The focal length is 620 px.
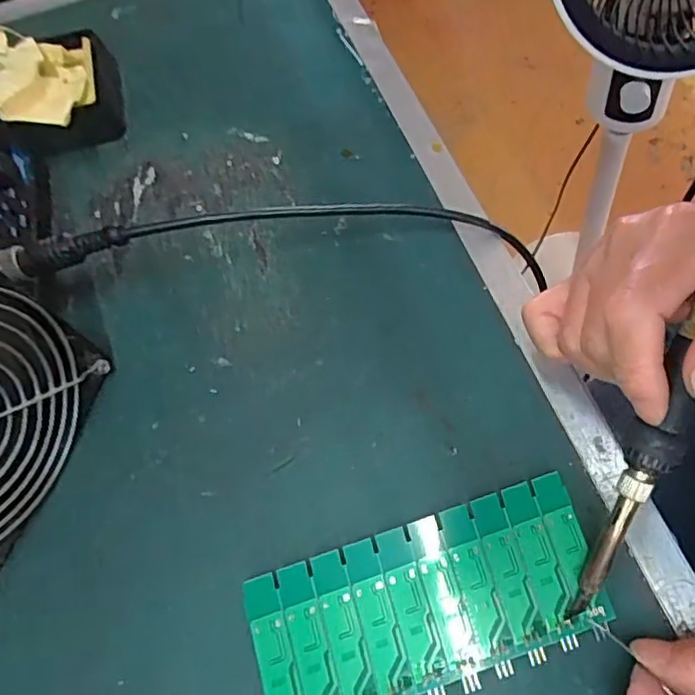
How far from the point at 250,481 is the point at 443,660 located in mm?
118

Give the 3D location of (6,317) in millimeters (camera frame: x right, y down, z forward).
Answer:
(-127, -11, 279)

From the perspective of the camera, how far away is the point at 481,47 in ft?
4.817

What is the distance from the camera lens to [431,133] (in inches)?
14.39

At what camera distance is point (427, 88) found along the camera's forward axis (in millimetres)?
1445

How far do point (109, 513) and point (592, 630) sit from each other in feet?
0.715

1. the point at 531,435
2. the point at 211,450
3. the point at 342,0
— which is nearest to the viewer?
the point at 531,435

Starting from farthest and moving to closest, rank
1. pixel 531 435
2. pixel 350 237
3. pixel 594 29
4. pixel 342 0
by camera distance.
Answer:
pixel 594 29
pixel 342 0
pixel 350 237
pixel 531 435

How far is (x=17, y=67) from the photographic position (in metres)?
0.396

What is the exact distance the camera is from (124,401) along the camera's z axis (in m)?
0.331

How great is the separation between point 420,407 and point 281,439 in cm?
6.7

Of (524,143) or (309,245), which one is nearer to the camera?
(309,245)

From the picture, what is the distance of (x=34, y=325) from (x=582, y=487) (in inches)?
9.53

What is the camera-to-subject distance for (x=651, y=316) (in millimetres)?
189

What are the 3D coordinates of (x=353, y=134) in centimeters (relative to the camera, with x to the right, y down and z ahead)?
(0.8, -12.7, 38.3)

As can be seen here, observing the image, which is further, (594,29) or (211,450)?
(594,29)

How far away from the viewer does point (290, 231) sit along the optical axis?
35.9 centimetres

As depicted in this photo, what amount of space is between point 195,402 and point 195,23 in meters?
0.289

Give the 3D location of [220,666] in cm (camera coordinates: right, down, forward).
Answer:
(-4.8, 13.1, 26.9)

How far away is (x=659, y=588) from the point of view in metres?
0.235

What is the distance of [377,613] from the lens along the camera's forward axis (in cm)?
25.1

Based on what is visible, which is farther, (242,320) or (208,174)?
(208,174)

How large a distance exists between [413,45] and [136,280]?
1.341m
